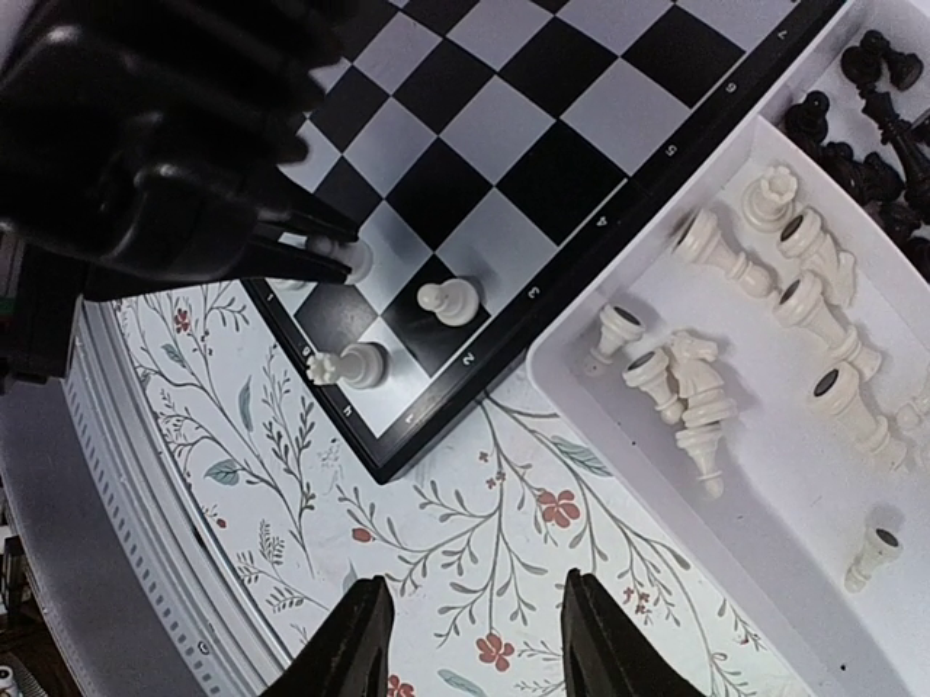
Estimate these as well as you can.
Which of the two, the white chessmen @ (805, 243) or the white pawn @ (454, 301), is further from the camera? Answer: the white pawn
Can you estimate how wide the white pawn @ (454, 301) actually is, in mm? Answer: 20 mm
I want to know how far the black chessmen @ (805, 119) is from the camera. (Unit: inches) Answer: 4.9 in
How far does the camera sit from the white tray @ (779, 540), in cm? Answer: 13.7 cm
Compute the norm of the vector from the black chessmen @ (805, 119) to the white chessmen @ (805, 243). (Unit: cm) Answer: 4.4 cm
